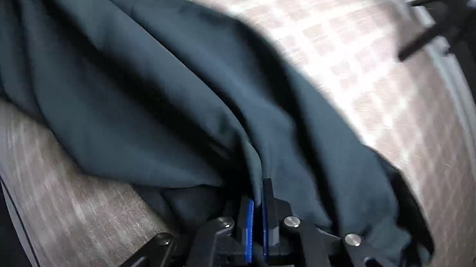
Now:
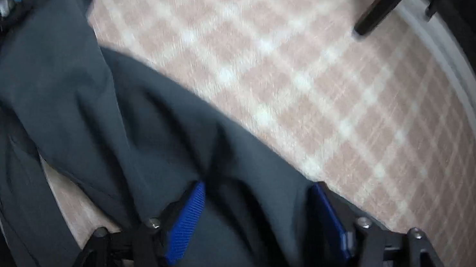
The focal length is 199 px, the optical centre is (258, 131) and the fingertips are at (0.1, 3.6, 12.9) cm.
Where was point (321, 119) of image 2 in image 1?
[376, 111]
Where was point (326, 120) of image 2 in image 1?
[379, 112]
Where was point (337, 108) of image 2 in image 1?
[385, 106]
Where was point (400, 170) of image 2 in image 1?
[417, 160]
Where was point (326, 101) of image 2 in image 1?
[379, 99]
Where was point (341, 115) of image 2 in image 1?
[387, 111]
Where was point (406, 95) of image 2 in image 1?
[424, 108]
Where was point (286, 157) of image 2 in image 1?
[355, 131]
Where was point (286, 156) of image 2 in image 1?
[356, 131]
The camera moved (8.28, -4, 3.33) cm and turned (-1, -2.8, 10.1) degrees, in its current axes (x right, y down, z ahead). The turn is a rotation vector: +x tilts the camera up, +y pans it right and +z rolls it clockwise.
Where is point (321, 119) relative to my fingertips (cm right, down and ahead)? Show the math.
Same point in image 1: (376, 111)
Lens distortion: too large to triangulate
Depth by eye: about 15.0 cm
Right of the camera: about 4.9 cm
Down from the camera: about -0.9 cm
Offset = (right, down, depth) - fingertips = (4.9, -0.9, 15.0) - (0.1, 3.6, 12.9) = (4.8, -4.5, 2.1) cm
Between the fingers? no
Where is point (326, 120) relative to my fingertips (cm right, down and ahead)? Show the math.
Same point in image 1: (379, 112)
Lens distortion: too large to triangulate
Depth by eye: about 15.0 cm
Right of the camera: about 5.4 cm
Down from the camera: about -0.9 cm
Offset = (right, down, depth) - fingertips = (5.4, -0.9, 15.0) - (0.1, 3.6, 12.9) = (5.3, -4.5, 2.1) cm
Between the fingers? no
